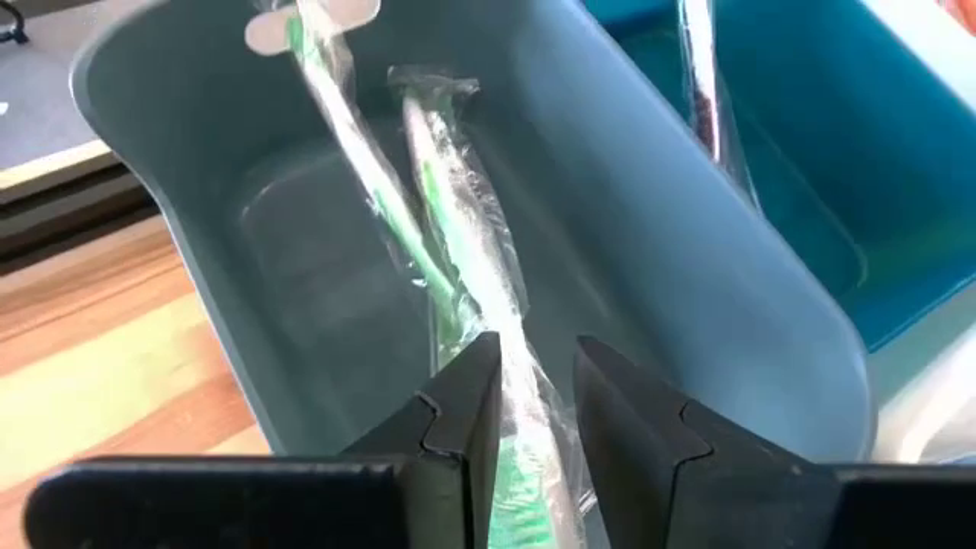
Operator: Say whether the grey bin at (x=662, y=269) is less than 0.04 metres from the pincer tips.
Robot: nope
